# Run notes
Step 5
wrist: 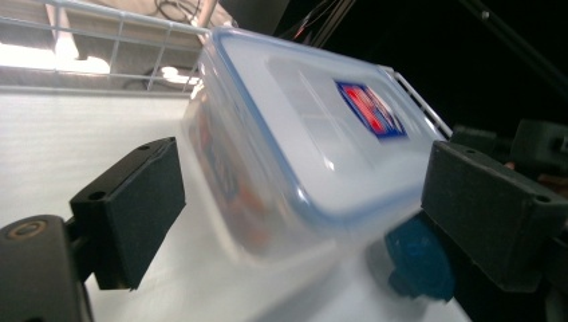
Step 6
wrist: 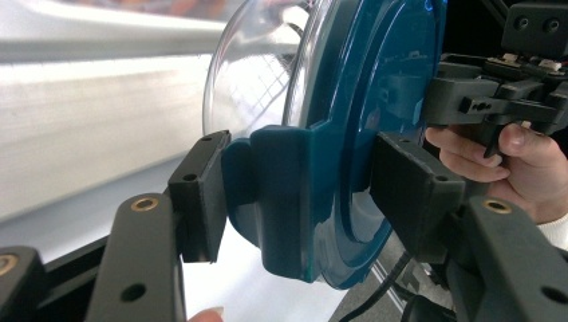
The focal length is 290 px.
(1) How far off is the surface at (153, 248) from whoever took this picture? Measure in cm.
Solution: approx. 6.0 centimetres
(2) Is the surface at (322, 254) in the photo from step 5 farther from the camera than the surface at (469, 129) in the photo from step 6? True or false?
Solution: true
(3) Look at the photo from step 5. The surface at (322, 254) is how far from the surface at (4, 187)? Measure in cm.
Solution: approx. 38.4 centimetres
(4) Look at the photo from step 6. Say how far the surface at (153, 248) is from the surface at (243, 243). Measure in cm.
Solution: approx. 33.1 centimetres
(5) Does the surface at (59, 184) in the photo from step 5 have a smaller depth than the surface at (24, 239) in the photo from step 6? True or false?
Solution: false
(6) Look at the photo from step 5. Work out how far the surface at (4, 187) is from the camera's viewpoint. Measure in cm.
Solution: approx. 28.2 centimetres
